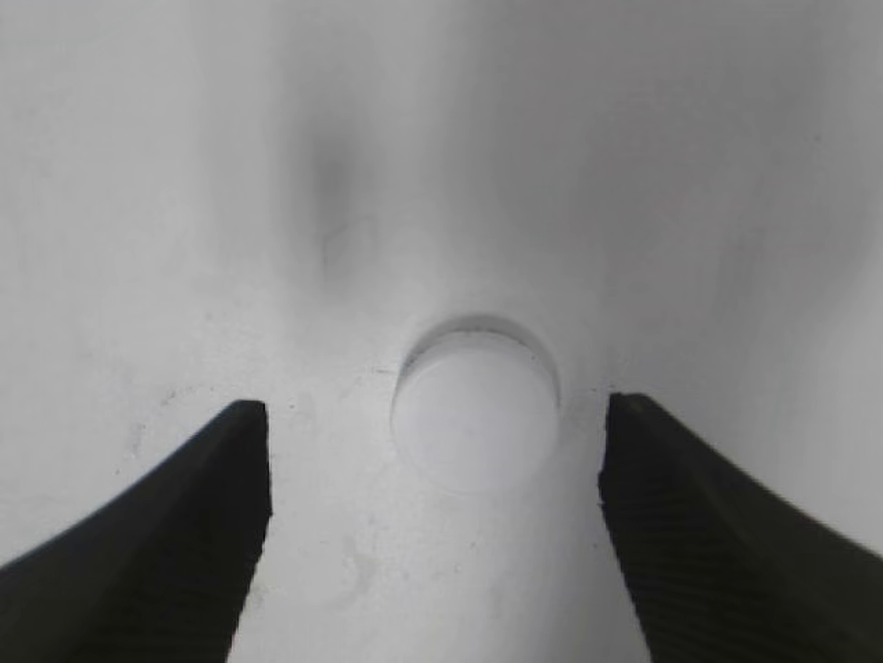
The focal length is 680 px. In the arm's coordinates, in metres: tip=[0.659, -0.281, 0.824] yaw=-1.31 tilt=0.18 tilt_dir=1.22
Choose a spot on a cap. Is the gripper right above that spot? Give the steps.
Cap: at (476, 404)
Spot straight below the gripper: (460, 358)
Error right in the image ~ 0.004 m
Error up in the image ~ -0.011 m
Image right, in the arm's axes = (cos(yaw), sin(yaw)) = (cos(-1.31), sin(-1.31)) = (0.258, -0.966)
Image up, in the arm's axes = (-sin(yaw), cos(yaw)) = (0.966, 0.258)
Move = error right * image right + error up * image up = 0.004 * (0.258, -0.966) + (-0.011) * (0.966, 0.258) = (-0.010, -0.007) m
Target = tip + move = (0.659, -0.281) + (-0.010, -0.007) = (0.649, -0.288) m
Distance to move = sqrt((-0.010)**2 + (-0.007)**2) = 0.012 m
Lined up (within 0.02 m)? 0.012 < 0.02, so yes
